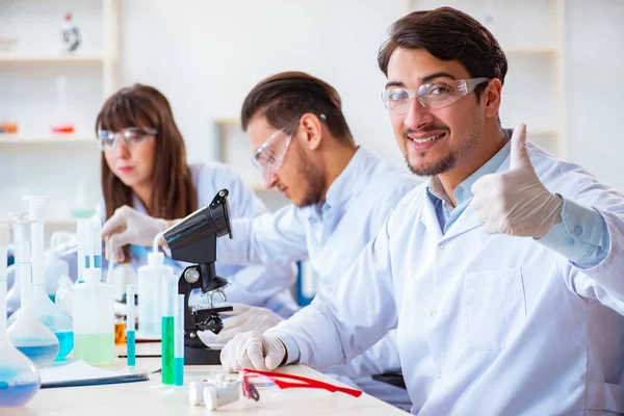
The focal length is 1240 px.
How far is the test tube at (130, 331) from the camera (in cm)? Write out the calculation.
Edge pixels: (130, 284), (131, 367)
Real size ≈ 10.9 cm
Apparent size = √((131 − 130)² + (367 − 284)²) = 83 px
Distance from the camera = focal length × real size ÷ apparent size = 1240 × 10.9 ÷ 83 = 162.8 cm
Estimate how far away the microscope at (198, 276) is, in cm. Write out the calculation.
Edge pixels: (196, 211), (209, 364)
Real size ≈ 21.0 cm
Apparent size = √((209 − 196)² + (364 − 211)²) = 154 px
Distance from the camera = focal length × real size ÷ apparent size = 1240 × 21.0 ÷ 154 = 169.1 cm
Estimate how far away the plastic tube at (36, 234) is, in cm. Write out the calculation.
Edge pixels: (34, 195), (34, 284)
Real size ≈ 11.5 cm
Apparent size = 284 − 195 = 89 px
Distance from the camera = focal length × real size ÷ apparent size = 1240 × 11.5 ÷ 89 = 160.2 cm
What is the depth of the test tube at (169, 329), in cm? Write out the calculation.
Edge pixels: (169, 275), (167, 385)
Real size ≈ 13.5 cm
Apparent size = √((169 − 167)² + (385 − 275)²) = 110 px
Distance from the camera = focal length × real size ÷ apparent size = 1240 × 13.5 ÷ 110 = 152.2 cm
